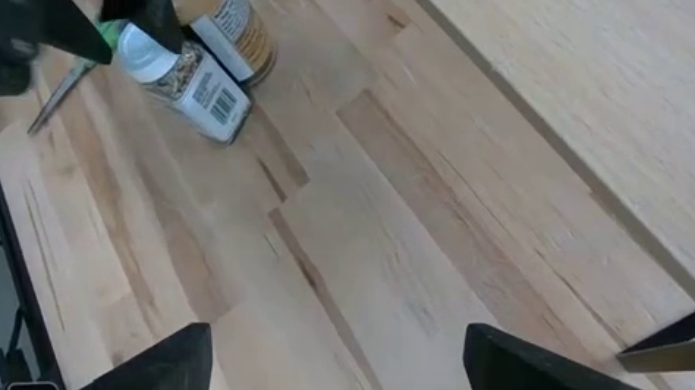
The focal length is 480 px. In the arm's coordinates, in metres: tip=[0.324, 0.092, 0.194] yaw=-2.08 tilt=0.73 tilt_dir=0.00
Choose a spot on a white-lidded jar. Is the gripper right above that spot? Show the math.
White-lidded jar: at (185, 78)
Where the gripper would land: (449, 372)
Offset right in the image ≈ -0.146 m
Offset up in the image ≈ 0.194 m
Image right, in the arm's axes = (cos(yaw), sin(yaw)) = (cos(-2.08), sin(-2.08)) = (-0.487, -0.873)
Image up, in the arm's axes = (-sin(yaw), cos(yaw)) = (0.873, -0.487)
Move = offset right × image right + offset up × image up = -0.146 × (-0.487, -0.873) + 0.194 × (0.873, -0.487) = (0.240, 0.033) m
Goal = tip + move = (0.324, 0.092) + (0.240, 0.033) = (0.564, 0.125) m
Length of the move = √(0.240² + 0.033²) = 0.242 m
Lined up (within 0.02 m)? 0.242 ≥ 0.02, so no
